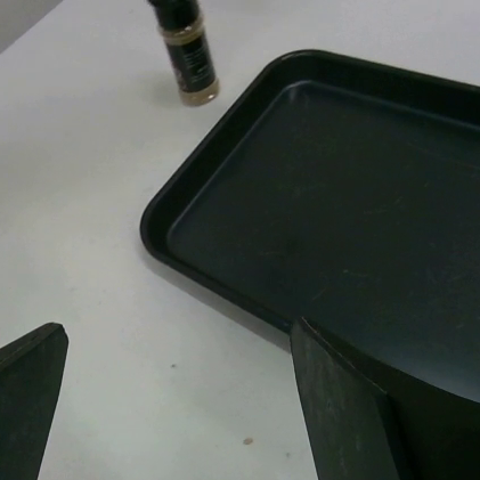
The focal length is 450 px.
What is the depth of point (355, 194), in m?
0.339
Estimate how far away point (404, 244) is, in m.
0.310
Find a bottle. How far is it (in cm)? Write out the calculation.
Location: (179, 13)
Endpoints: (169, 52), (206, 39)
Span in pixels = √((206 − 169)² + (52 − 39)²) = 39 px
Actual span ≈ 3.3 cm
Distance from the camera = focal length × actual span / span in pixels = 450 × 3.3 / 39 = 38.1 cm
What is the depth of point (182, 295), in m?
0.334
